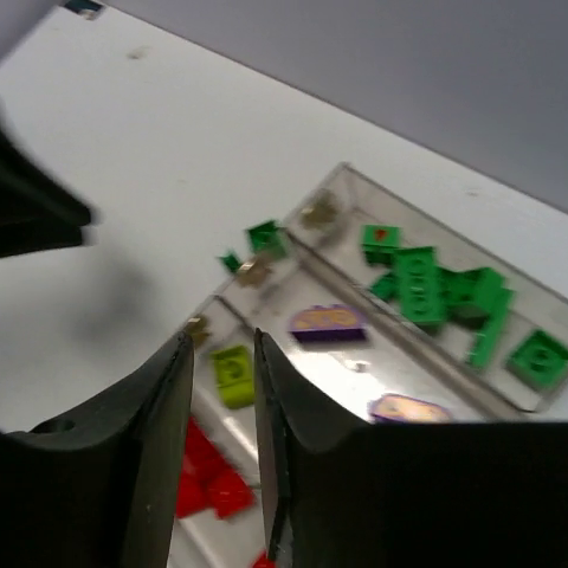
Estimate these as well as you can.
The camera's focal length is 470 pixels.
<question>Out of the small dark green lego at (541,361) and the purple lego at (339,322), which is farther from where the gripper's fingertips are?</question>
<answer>the small dark green lego</answer>
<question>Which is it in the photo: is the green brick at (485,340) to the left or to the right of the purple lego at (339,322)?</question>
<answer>right</answer>
